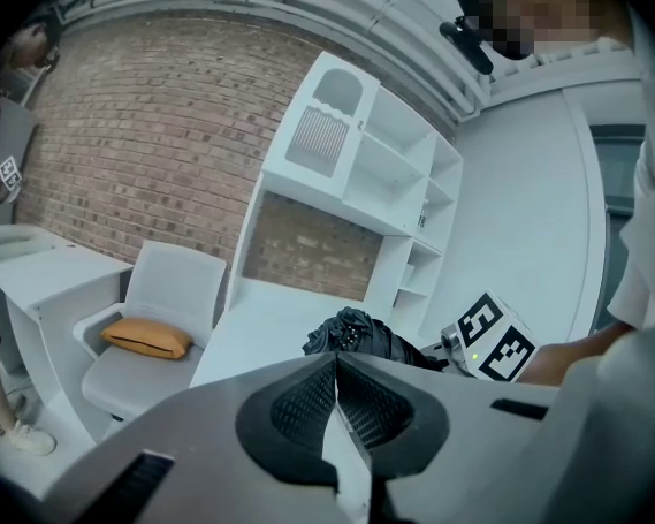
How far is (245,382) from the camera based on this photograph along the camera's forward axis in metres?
0.07

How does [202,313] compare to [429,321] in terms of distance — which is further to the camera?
[429,321]

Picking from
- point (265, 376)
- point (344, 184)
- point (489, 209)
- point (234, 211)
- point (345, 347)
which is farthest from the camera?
point (489, 209)

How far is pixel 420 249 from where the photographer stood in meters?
0.88

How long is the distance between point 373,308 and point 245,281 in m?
0.66

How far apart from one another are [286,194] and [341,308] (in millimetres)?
645

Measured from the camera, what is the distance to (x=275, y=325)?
0.58 m

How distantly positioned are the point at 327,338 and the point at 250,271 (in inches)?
31.13

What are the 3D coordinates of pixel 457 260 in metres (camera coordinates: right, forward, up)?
(0.890, 1.020, 0.016)

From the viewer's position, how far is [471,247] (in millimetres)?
950

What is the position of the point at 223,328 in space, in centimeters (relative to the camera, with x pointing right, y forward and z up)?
(-30.9, 45.6, -19.5)

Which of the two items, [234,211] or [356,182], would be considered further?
[356,182]

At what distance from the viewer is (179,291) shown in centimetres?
65.6

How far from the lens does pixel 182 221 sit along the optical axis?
69.7cm

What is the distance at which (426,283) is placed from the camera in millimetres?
910

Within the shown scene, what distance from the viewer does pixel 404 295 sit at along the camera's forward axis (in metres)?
1.03

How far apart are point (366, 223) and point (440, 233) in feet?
1.52

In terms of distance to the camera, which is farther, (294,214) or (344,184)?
(294,214)

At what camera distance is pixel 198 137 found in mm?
652

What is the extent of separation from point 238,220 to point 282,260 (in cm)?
29.6

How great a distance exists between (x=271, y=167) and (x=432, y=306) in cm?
125.7

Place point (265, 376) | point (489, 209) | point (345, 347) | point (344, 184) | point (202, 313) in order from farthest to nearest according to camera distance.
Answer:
point (489, 209), point (202, 313), point (344, 184), point (345, 347), point (265, 376)

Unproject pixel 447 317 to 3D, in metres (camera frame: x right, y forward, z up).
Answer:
(0.791, 0.974, -0.362)
